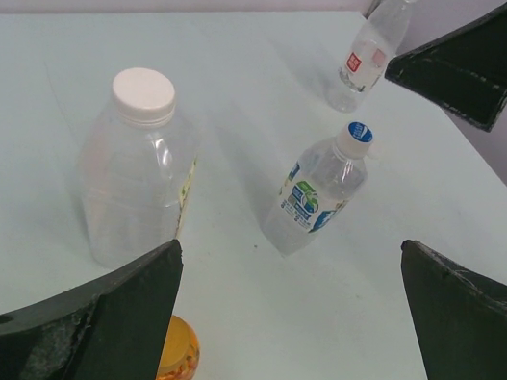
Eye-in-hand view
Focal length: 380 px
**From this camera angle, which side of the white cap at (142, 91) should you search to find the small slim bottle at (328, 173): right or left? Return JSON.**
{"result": "right"}

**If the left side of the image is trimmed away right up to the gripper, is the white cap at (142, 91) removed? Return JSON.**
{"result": "yes"}

